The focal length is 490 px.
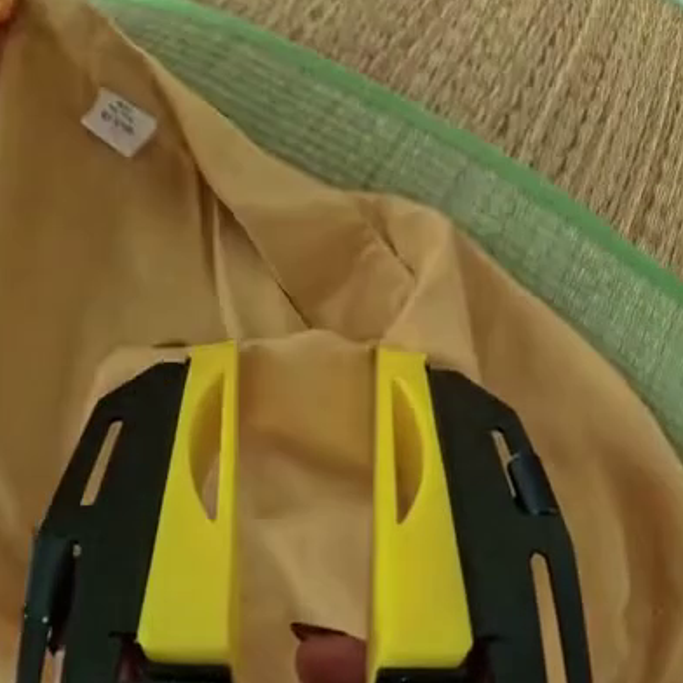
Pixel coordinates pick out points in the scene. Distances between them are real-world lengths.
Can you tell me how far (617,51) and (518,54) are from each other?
11.8 centimetres

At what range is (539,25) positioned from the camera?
387mm

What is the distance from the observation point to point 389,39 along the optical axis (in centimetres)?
37.4

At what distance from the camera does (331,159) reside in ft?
1.163

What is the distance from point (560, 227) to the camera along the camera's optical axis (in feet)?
1.128

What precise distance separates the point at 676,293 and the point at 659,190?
9.3 cm

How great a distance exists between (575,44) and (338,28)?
22.2cm

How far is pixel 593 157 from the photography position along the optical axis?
0.362 meters

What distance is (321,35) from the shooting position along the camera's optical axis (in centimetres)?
37.3

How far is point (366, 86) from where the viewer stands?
1.201 feet

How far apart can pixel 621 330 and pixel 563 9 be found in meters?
0.323

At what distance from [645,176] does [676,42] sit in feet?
0.697

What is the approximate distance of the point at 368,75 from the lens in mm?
369

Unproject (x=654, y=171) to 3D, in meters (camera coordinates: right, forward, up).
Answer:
(0.273, 0.366, 0.150)

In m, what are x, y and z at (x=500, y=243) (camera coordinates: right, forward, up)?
(0.117, 0.345, 0.073)

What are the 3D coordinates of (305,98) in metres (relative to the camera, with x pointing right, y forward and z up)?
(-0.026, 0.364, 0.194)

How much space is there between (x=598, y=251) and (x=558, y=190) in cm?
5.6

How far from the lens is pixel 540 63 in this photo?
1.237 feet
